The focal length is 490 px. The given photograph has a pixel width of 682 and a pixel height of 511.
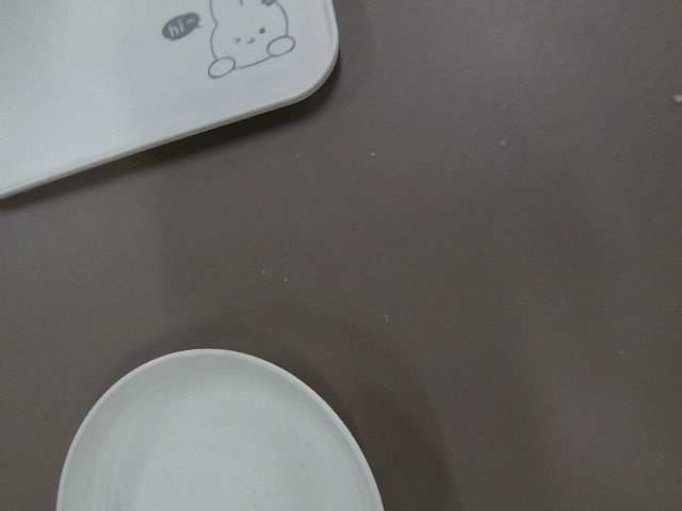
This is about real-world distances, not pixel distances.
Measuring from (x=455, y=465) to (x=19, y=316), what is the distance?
12.00 inches

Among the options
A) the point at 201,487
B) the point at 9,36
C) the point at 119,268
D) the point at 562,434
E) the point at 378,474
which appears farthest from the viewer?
the point at 9,36

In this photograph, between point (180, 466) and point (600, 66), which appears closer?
point (600, 66)

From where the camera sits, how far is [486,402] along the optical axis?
256 millimetres

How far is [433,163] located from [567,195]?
72 mm

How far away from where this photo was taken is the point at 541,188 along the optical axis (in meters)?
0.26

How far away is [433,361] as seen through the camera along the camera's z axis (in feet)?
0.87

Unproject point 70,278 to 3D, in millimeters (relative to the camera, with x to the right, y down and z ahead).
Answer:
(-184, 17, 334)

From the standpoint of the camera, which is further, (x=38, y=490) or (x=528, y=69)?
(x=38, y=490)

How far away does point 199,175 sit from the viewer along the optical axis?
314mm

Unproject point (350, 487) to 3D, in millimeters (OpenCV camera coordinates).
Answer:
(4, 125, 263)

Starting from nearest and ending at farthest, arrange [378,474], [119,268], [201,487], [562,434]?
[562,434] → [378,474] → [201,487] → [119,268]

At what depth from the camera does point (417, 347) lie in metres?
0.27

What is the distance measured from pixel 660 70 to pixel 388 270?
6.74 inches

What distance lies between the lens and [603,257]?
0.25m

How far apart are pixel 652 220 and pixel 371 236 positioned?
142 millimetres

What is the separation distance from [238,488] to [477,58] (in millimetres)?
280

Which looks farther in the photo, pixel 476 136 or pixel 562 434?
pixel 476 136

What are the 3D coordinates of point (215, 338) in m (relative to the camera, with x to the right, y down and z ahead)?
(-0.077, 0.051, 0.301)

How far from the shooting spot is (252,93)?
0.31 meters

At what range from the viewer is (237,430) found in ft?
0.94

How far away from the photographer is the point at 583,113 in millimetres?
256

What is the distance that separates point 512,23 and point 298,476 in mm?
277
